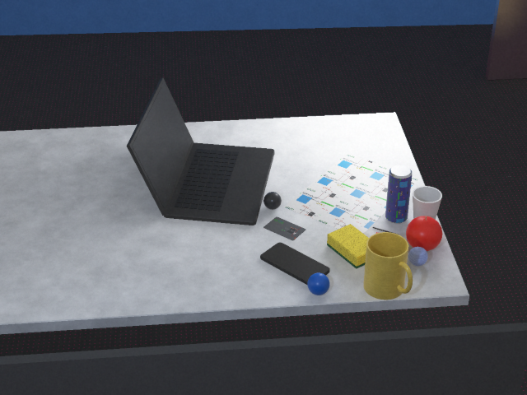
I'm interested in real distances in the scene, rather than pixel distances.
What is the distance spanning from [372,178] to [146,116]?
0.584 m

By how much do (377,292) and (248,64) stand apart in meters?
2.652

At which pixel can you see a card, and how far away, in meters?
[284, 228], 2.242 meters

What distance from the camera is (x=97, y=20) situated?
4.776 metres

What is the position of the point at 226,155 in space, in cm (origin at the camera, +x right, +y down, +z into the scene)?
(-9.4, -10.7, 247.7)

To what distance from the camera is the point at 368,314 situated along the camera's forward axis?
3.094 meters

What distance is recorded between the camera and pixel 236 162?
2453 millimetres

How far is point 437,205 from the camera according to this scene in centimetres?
220.3

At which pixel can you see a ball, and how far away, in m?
(272, 200), 2.276 m

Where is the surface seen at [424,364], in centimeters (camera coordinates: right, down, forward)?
(28.8, 30.0, 172.1)

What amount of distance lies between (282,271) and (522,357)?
0.583 m

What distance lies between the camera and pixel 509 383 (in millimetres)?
1769

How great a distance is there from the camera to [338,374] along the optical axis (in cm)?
171.5

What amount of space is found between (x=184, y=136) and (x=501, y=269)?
1352 millimetres

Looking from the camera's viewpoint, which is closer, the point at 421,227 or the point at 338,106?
the point at 421,227

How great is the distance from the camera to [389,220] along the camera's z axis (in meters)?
2.255

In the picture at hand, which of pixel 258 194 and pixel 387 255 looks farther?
pixel 258 194

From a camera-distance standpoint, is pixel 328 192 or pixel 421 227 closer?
pixel 421 227

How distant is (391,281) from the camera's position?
2.008 m
